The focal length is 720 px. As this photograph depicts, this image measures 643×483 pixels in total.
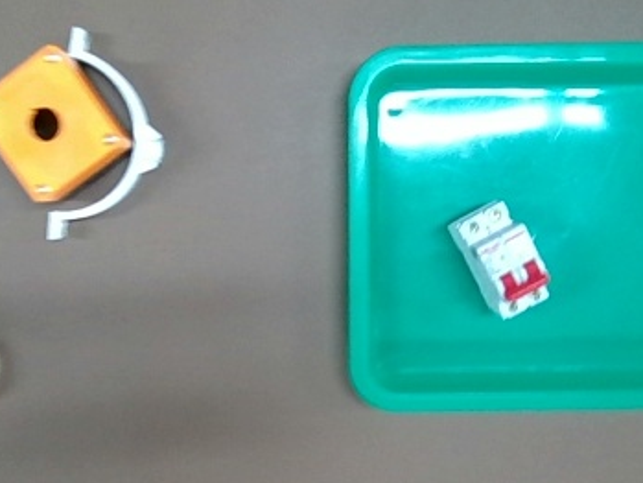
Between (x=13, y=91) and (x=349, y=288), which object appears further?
(x=349, y=288)

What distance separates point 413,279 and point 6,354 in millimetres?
324

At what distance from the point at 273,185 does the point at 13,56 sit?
0.212m

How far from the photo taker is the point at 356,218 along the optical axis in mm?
520

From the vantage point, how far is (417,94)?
1.774 feet

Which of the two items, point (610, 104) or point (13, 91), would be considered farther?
point (610, 104)

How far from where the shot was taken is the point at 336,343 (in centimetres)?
55.2

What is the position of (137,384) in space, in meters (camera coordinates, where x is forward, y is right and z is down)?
(0.548, -0.146, 0.113)

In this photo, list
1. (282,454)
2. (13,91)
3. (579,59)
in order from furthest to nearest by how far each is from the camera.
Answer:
(282,454)
(579,59)
(13,91)

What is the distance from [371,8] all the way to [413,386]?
0.278 m

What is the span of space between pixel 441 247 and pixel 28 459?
0.369 m

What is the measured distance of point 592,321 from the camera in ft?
1.828

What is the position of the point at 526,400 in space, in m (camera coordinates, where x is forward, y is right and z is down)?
(0.532, 0.153, 0.120)

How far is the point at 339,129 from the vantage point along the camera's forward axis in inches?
21.30

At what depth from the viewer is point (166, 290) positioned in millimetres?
544

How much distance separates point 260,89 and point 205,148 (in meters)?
0.059

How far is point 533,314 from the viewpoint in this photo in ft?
1.821

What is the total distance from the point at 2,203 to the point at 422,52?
328 mm

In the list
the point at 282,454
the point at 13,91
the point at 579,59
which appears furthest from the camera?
the point at 282,454

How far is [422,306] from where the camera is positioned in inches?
21.74

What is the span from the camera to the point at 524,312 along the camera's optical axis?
0.555 metres

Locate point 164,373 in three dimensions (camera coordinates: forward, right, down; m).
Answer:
(0.548, -0.123, 0.104)

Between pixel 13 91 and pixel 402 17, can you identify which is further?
pixel 402 17
